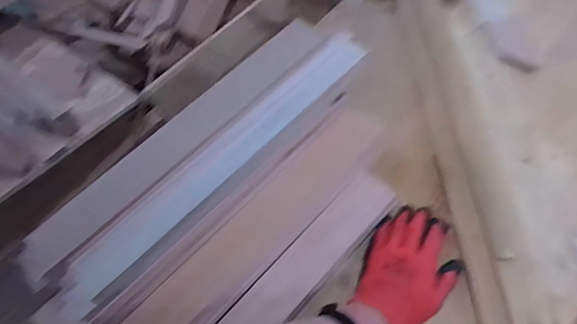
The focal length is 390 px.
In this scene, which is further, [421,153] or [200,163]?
[421,153]

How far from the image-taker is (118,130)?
960 millimetres

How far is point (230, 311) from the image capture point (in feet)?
1.64

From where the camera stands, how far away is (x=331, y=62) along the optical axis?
1.642 ft

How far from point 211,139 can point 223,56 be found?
64.1cm

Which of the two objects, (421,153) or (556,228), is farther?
(421,153)

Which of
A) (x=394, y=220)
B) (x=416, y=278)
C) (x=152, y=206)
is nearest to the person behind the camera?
(x=152, y=206)

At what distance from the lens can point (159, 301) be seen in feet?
1.52

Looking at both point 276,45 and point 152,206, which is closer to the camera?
point 152,206

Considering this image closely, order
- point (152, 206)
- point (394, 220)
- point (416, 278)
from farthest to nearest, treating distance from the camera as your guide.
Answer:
point (394, 220) > point (416, 278) > point (152, 206)

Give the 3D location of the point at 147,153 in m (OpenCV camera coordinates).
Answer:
(-0.175, -0.011, 0.481)

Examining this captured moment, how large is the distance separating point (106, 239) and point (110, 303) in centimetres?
7.1

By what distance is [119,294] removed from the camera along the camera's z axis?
0.43m

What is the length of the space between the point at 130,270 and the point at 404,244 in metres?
0.34

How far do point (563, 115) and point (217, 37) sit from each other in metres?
0.78

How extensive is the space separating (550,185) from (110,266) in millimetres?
585

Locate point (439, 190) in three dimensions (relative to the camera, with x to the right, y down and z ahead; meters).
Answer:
(0.225, 0.043, 0.572)

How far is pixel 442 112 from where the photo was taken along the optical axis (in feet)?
1.94

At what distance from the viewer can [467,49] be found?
0.66 metres

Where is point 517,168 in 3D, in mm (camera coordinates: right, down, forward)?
(332, 9, 558)

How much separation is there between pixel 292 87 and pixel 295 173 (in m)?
0.12

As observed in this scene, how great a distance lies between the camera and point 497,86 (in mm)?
618

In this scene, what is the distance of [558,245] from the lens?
49.1 cm
